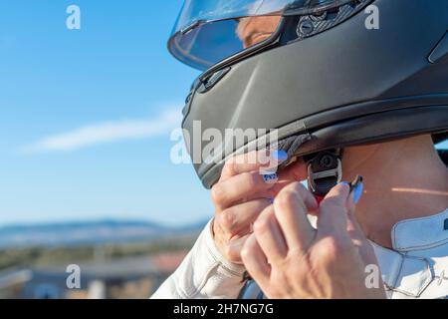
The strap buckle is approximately 2.7 cm in width.
